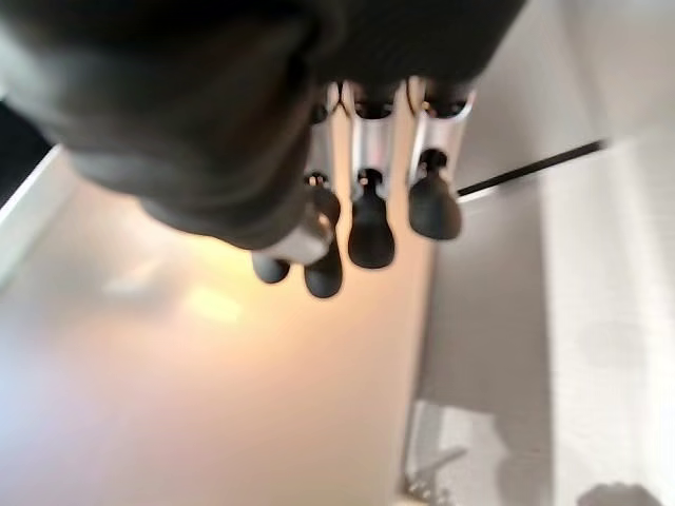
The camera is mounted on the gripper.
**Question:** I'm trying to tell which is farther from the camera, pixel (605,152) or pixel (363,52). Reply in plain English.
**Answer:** Of pixel (605,152) and pixel (363,52), the more distant from the viewpoint is pixel (605,152).

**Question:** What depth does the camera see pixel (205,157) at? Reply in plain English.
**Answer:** Pixel (205,157) has a depth from the camera of 49 mm.

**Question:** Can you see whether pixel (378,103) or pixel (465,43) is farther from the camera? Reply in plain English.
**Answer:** When pixel (378,103) and pixel (465,43) are compared by camera distance, the farther is pixel (378,103).

